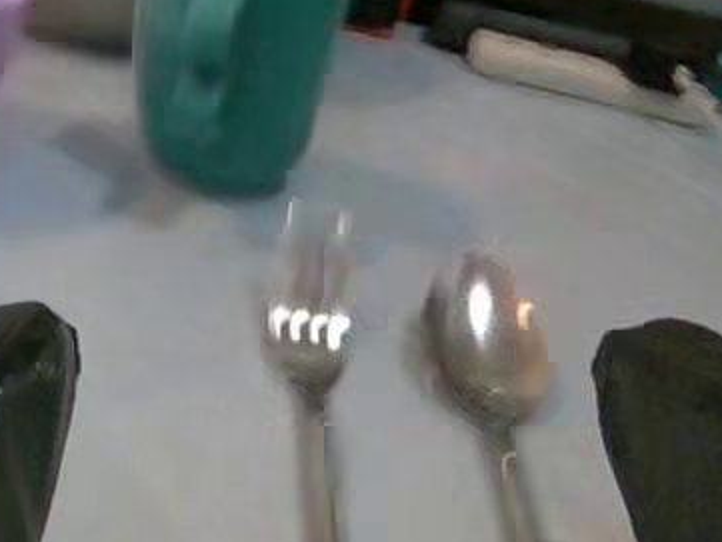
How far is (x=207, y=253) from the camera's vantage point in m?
0.27

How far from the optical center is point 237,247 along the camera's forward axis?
28.2 centimetres

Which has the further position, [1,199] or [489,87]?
[489,87]

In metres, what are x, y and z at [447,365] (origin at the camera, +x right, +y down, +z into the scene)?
(0.023, 0.026, 0.229)

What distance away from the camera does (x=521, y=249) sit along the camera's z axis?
34.4 centimetres

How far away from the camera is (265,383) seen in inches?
8.51

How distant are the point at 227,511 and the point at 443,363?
8.4 cm

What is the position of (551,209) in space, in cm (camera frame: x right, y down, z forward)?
(8.8, -2.9, 39.7)

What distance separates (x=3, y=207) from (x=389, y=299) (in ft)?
0.45

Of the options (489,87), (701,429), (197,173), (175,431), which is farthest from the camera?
(489,87)

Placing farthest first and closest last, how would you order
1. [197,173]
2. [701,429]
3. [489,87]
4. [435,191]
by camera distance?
[489,87] → [435,191] → [197,173] → [701,429]

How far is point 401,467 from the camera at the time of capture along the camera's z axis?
199 mm

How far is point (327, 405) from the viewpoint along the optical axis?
0.703 ft

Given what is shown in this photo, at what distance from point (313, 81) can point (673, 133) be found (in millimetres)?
374

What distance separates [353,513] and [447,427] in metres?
0.05

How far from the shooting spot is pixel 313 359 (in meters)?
0.22

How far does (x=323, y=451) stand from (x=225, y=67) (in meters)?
0.14

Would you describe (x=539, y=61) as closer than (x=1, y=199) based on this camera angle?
No

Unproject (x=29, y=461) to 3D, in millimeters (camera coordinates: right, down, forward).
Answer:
(-33, 19, 76)

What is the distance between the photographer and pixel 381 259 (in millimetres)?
302

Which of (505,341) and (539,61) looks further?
(539,61)

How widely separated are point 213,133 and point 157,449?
133 millimetres

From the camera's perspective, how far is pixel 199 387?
20.7 centimetres
